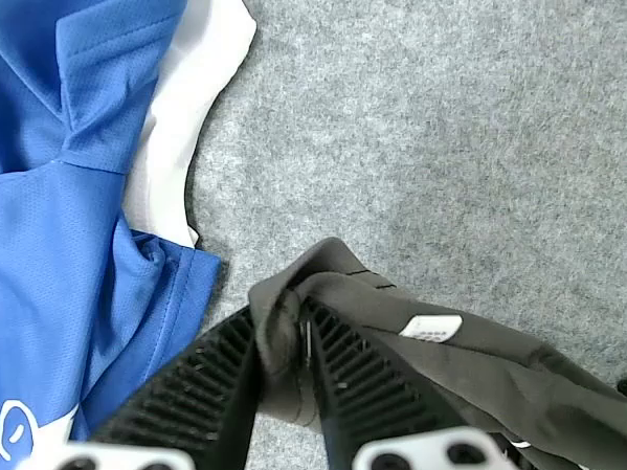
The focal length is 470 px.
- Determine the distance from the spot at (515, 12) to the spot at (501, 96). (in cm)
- 3.7 centimeters
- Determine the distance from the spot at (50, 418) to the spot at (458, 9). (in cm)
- 24.9 centimeters
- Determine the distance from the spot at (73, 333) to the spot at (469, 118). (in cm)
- 19.4 centimeters
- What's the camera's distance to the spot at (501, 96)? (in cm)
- 21.9 centimeters
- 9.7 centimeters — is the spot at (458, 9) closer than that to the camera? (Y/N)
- N
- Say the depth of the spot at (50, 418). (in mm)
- 199 millimeters
